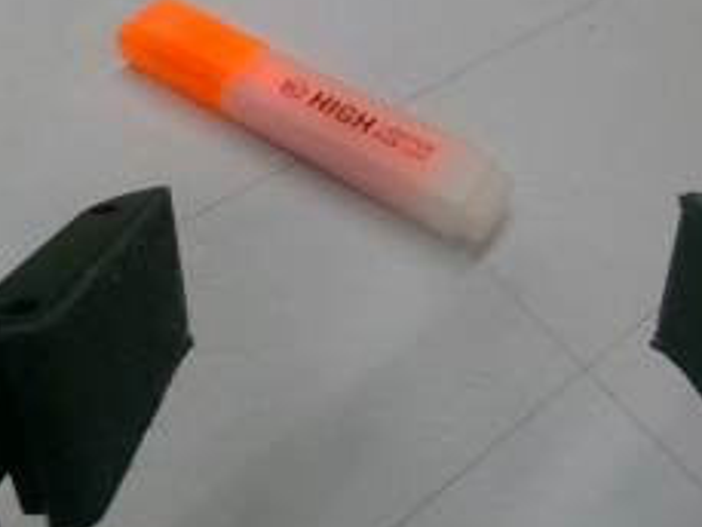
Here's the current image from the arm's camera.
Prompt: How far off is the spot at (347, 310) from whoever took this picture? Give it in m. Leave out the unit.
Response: 0.163

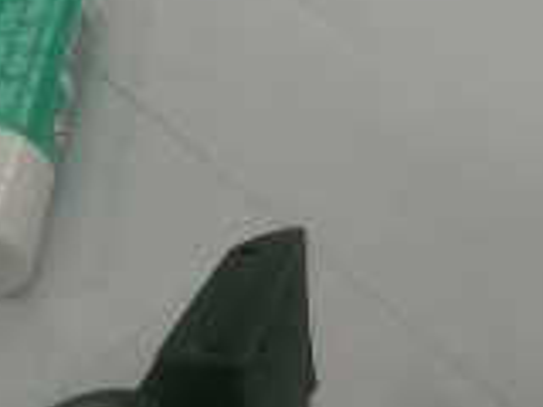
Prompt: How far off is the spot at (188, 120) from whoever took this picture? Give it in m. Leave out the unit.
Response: 0.195

